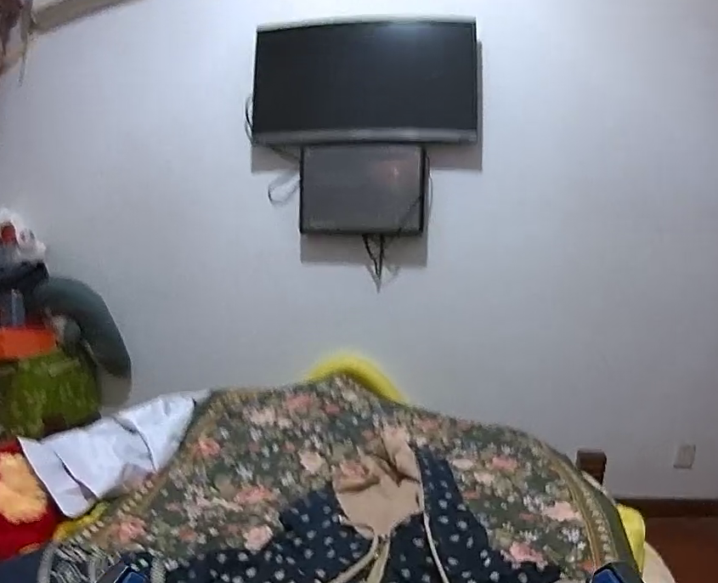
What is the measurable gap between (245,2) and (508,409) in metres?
1.794

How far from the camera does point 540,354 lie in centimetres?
169.5

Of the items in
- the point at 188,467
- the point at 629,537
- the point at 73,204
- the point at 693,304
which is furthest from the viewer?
the point at 73,204

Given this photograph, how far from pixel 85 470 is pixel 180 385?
1.126m

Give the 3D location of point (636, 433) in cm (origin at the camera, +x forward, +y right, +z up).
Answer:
(166.0, 101.8, -47.1)

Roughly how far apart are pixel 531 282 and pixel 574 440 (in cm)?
58.8

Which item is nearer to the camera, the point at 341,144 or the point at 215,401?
the point at 215,401

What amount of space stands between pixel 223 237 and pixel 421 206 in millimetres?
696

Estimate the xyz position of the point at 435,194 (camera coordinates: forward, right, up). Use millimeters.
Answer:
(1710, 249, 329)

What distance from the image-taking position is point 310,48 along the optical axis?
1.676 m

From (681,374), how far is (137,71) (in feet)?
7.696

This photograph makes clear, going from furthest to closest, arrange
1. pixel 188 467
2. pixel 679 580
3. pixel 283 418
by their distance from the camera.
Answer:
pixel 679 580 → pixel 283 418 → pixel 188 467

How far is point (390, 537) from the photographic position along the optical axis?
53.3 centimetres

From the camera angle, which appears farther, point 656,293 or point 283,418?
point 656,293

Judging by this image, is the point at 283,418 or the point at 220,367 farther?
the point at 220,367

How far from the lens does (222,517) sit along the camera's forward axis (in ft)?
2.139

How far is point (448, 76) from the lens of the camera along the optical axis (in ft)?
5.326

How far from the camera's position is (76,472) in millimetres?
759

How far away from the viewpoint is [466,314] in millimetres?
1723

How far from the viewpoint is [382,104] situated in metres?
1.655

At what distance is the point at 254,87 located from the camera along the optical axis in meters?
1.708

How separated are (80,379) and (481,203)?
1565 millimetres

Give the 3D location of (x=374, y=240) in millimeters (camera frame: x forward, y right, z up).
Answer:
(1748, 50, 174)
